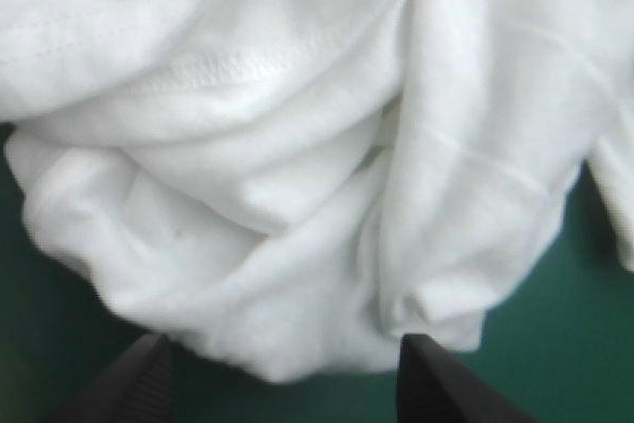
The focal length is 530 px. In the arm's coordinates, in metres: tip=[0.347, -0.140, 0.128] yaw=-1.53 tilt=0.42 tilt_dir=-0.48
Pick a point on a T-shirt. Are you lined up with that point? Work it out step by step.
T-shirt: at (290, 183)
Where the gripper would land: (264, 339)
Offset right in the picture: about 0.007 m
Offset up in the picture: about 0.045 m
Picture right, in the arm's axes = (cos(yaw), sin(yaw)) = (cos(-1.53), sin(-1.53)) = (0.041, -0.999)
Picture up, in the arm's axes = (-sin(yaw), cos(yaw)) = (0.999, 0.041)
Move = offset right * picture right + offset up * picture up = 0.007 * (0.041, -0.999) + 0.045 * (0.999, 0.041) = (0.045, -0.005) m
Target = tip + move = (0.347, -0.140) + (0.045, -0.005) = (0.392, -0.145) m
Length of the move = sqrt(0.045^2 + (-0.005)^2) = 0.045 m
Lined up (within 0.02 m)? 0.045 >= 0.02, so no
